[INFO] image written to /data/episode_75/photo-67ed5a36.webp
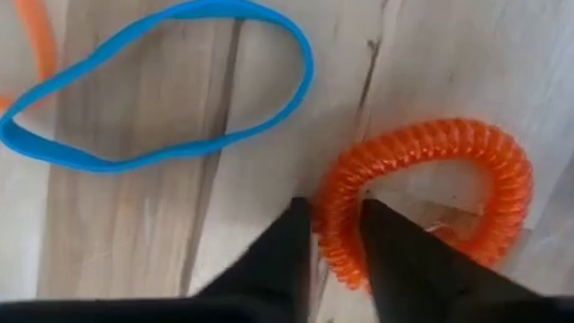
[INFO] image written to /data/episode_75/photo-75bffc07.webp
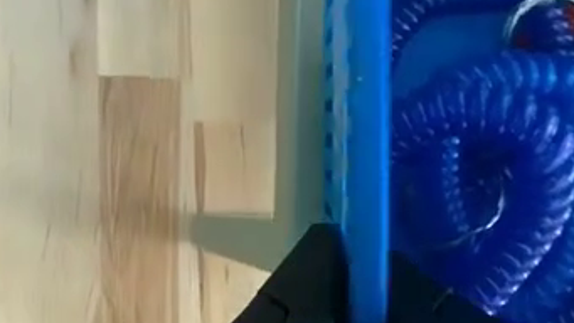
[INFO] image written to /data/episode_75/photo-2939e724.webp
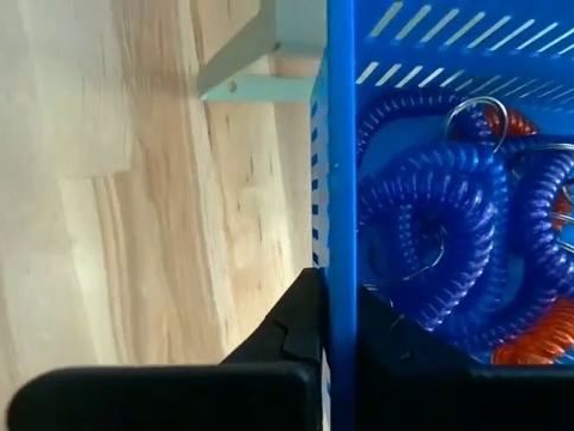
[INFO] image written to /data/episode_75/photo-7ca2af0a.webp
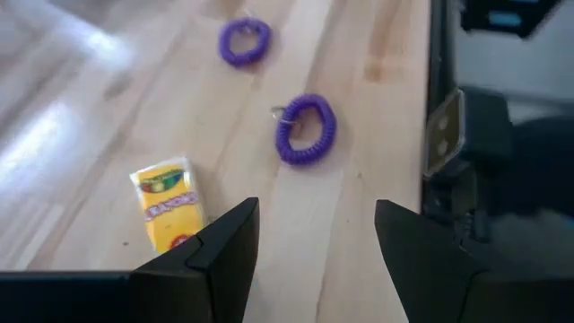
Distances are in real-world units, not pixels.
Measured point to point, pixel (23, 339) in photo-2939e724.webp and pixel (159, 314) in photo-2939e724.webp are 7.3 centimeters apart.
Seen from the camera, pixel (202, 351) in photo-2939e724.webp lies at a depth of 25.8 centimeters.
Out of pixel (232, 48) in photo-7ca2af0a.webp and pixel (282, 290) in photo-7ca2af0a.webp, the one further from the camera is pixel (232, 48) in photo-7ca2af0a.webp.
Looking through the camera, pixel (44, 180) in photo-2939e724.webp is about 21.1 centimeters away.
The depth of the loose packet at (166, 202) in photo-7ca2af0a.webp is 17.4 centimeters.
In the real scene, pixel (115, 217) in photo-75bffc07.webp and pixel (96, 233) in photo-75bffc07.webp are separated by 1.0 centimeters, point to point.
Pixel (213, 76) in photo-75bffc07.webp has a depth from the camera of 27.1 centimeters.
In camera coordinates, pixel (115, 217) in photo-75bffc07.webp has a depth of 24.8 centimeters.
